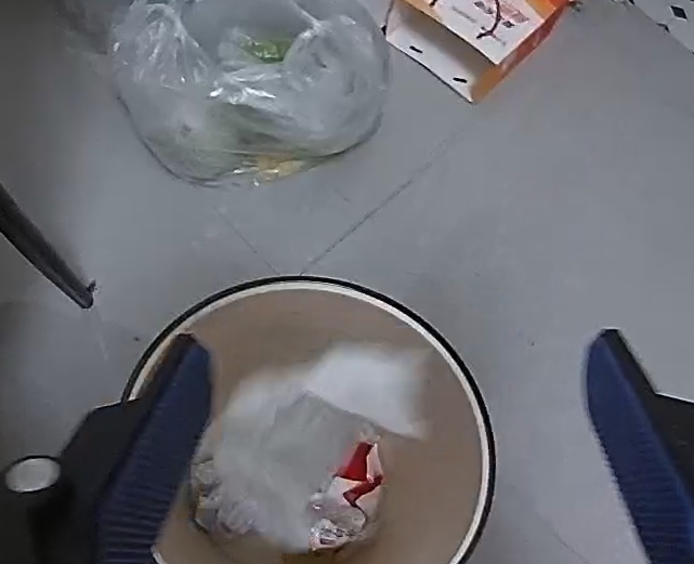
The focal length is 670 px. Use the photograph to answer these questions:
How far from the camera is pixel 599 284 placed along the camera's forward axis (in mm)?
973

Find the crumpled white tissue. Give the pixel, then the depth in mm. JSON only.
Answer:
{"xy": [310, 422], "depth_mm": 640}

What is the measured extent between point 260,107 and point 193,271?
0.244 m

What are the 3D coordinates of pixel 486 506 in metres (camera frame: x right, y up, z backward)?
(0.087, -0.147, -0.409)

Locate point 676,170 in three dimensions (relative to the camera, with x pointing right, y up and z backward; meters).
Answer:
(0.590, 0.186, -1.082)

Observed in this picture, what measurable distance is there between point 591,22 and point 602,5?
0.239 ft

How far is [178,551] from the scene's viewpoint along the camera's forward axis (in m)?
0.432

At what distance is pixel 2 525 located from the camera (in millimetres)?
76

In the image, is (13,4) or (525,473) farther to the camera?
(13,4)

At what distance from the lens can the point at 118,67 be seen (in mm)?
792

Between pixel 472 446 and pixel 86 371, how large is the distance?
565mm

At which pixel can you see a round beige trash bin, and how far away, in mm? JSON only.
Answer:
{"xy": [461, 411], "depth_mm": 456}

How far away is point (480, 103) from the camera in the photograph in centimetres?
106.9

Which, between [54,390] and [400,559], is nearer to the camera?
[400,559]

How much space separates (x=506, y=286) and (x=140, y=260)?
1.700 feet

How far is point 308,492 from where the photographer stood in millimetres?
612

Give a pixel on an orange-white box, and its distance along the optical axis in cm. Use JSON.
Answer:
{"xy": [478, 27], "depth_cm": 99.3}

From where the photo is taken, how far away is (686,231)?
103.4 cm

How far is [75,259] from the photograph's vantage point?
0.870 meters

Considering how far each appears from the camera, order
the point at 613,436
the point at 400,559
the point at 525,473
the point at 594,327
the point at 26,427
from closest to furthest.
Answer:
the point at 613,436 < the point at 400,559 < the point at 26,427 < the point at 525,473 < the point at 594,327
